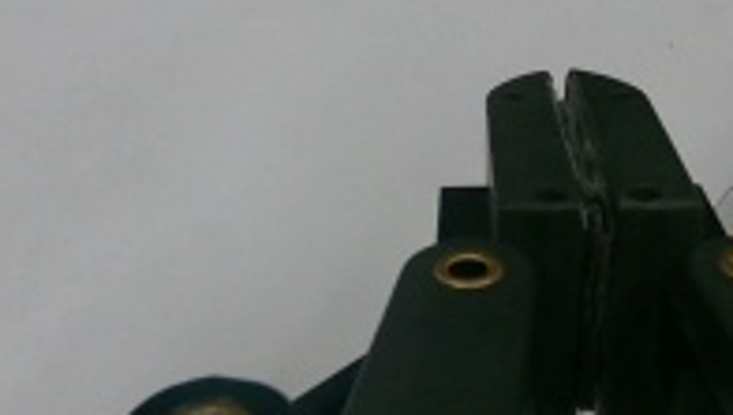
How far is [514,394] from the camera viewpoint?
62mm

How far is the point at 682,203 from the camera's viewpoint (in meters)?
0.080

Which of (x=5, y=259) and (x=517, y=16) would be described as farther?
(x=517, y=16)

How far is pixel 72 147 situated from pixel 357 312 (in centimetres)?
11.0

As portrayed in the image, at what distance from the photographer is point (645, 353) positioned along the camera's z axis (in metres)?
0.084

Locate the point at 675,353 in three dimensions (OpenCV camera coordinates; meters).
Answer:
(0.031, 0.015, 0.079)

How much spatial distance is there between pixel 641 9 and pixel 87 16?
0.220 m

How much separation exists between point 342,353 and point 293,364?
0.013m

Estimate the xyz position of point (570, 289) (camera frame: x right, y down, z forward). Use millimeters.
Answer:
(22, 9, 84)

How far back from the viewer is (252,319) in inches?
9.28

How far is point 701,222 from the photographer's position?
0.263 ft

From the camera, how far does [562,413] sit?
0.286 feet

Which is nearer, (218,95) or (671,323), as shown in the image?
(671,323)

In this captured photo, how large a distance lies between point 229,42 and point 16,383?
0.141m

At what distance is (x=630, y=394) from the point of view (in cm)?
8.6

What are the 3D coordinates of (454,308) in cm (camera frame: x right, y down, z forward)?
(0.8, 0.9, 7.2)

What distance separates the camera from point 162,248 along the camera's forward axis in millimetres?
250

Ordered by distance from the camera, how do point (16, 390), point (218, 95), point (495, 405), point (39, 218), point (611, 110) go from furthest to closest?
point (218, 95) > point (39, 218) > point (16, 390) > point (611, 110) > point (495, 405)

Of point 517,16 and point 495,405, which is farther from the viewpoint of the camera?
point 517,16

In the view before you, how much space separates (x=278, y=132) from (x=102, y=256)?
2.67 inches

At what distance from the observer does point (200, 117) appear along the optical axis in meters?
0.284

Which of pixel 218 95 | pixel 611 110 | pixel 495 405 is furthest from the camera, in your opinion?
pixel 218 95

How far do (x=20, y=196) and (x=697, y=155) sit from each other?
0.730 ft
